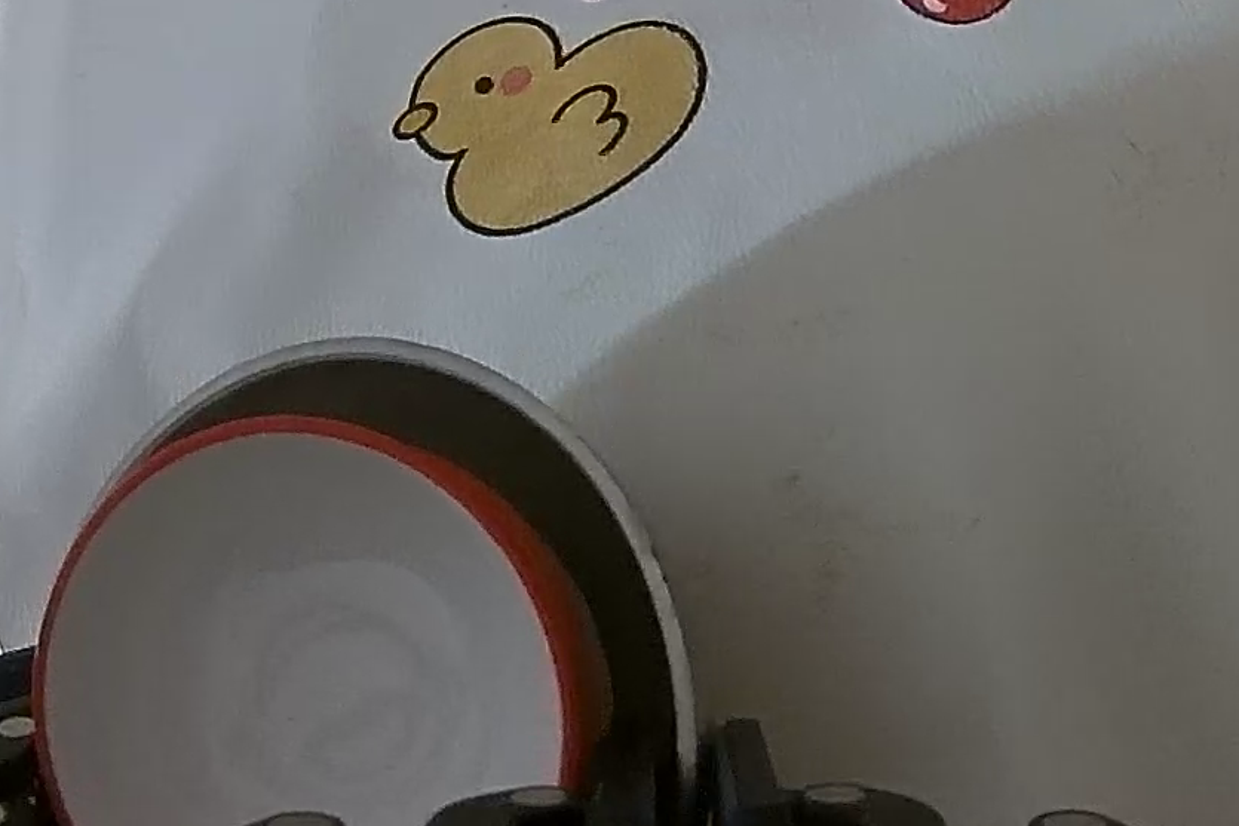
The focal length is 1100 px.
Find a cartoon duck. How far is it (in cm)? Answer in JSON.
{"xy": [539, 126], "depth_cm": 23.4}
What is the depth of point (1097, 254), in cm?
19.3
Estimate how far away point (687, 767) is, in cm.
13.4
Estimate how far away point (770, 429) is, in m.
0.204
